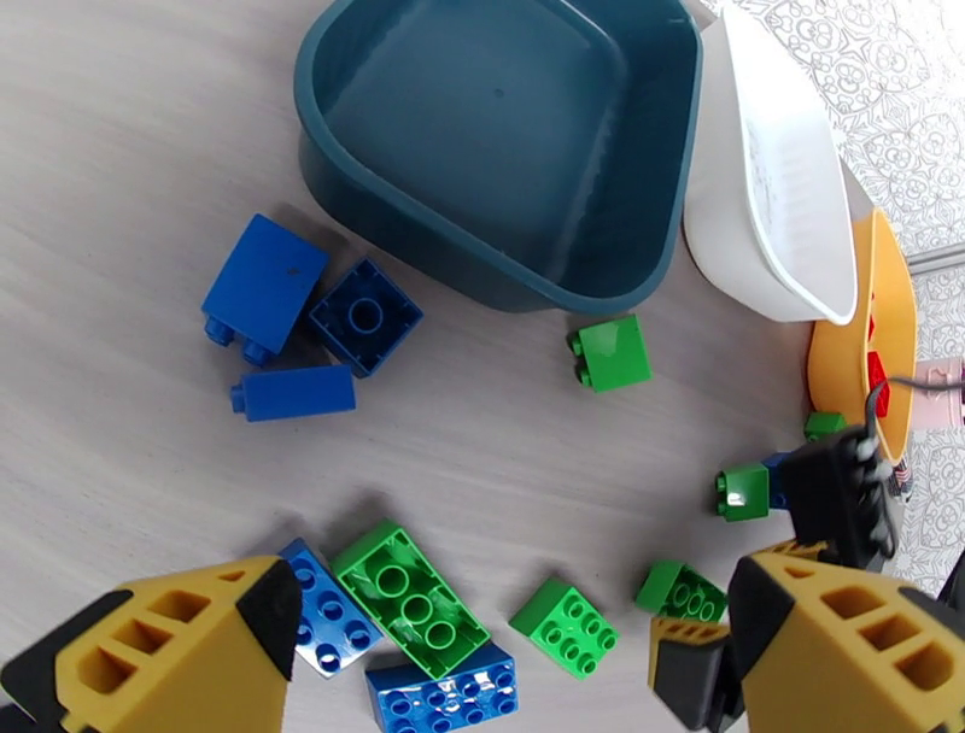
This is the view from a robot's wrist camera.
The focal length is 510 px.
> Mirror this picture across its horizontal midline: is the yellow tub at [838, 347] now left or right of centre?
Right.
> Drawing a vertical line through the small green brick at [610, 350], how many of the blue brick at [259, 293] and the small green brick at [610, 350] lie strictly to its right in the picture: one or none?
None.
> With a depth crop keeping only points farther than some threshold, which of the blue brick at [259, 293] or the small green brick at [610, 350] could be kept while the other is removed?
The small green brick.
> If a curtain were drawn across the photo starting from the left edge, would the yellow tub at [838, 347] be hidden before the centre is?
No.
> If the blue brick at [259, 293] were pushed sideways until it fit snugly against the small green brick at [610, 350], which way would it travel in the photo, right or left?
Right.
